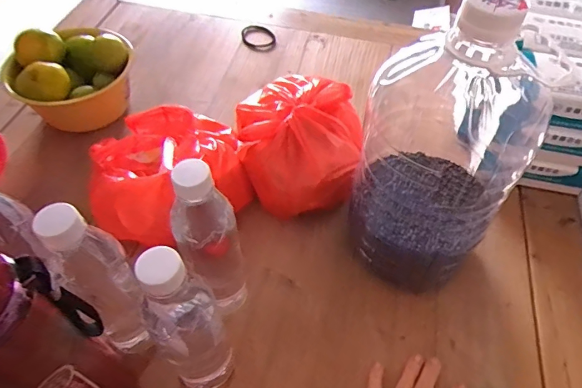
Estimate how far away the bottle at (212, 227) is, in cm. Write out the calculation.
Opposite edges: (191, 158), (223, 313)
Real span ≈ 16.4 cm
Span in pixels = √((223 - 191)² + (313 - 158)²) = 158 px
Focal length ≈ 440 px
Distance from the camera = focal length · real span / span in pixels = 440 · 16.4 / 158 = 45.7 cm
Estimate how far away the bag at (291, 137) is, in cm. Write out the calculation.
Opposite edges: (297, 74), (297, 215)
Real span ≈ 20.3 cm
Span in pixels = 215 - 74 = 141 px
Distance from the camera = focal length · real span / span in pixels = 440 · 20.3 / 141 = 63.3 cm
